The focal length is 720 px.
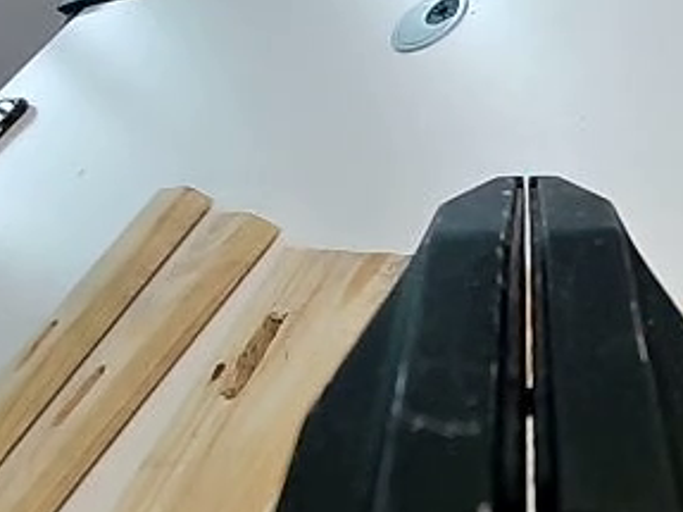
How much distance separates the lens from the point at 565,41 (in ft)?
1.177

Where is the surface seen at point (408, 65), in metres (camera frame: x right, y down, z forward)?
(0.040, -0.119, 0.445)

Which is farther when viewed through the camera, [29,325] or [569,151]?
[29,325]

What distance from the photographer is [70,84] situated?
86.0 cm

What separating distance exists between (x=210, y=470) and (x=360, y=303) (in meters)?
0.078

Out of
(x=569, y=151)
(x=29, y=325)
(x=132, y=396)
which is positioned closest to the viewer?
(x=569, y=151)

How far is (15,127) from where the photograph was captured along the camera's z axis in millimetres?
876

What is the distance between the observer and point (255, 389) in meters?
0.303

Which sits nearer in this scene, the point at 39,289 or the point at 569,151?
the point at 569,151

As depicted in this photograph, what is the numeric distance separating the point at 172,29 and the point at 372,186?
47.7cm

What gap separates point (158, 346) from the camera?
396mm

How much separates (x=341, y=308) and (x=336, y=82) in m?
0.236

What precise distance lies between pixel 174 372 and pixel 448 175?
0.540 ft

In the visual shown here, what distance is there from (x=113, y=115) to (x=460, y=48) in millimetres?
399

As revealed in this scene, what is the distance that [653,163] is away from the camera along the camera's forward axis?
27.2 centimetres

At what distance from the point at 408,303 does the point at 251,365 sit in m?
0.249

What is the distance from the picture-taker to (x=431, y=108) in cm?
40.1

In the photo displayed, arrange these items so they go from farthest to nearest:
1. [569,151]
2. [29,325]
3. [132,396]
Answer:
1. [29,325]
2. [132,396]
3. [569,151]

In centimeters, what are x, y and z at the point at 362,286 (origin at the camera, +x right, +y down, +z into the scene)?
(0.9, 1.2, 29.8)

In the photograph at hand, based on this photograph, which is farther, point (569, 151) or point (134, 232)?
point (134, 232)

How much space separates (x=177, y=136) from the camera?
59.1 cm

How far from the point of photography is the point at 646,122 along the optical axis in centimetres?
28.8

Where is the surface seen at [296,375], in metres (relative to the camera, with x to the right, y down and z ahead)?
(-0.015, 0.044, 0.291)
